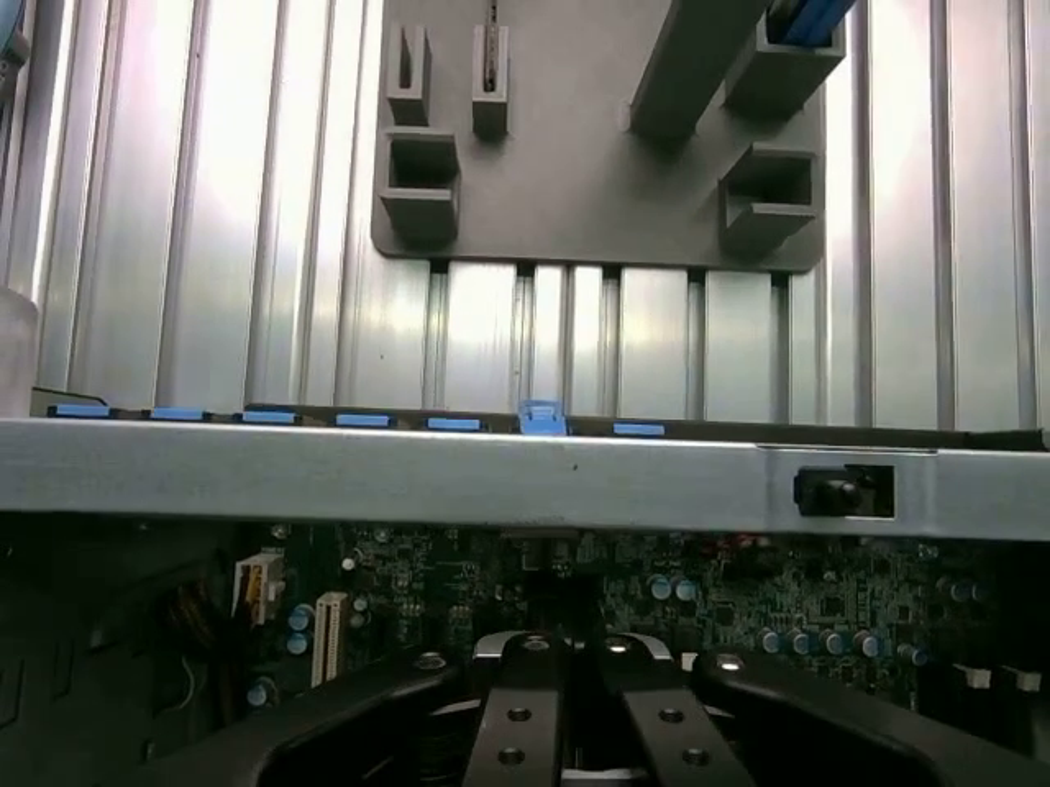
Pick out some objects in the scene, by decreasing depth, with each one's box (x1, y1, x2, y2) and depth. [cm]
1. green circuit board: [254, 525, 996, 703]; 26.6 cm
2. white connector: [310, 592, 349, 687]; 24.8 cm
3. white connector: [955, 664, 991, 690]; 24.7 cm
4. white connector: [231, 553, 285, 625]; 24.0 cm
5. blue plastic clip: [518, 400, 568, 436]; 15.5 cm

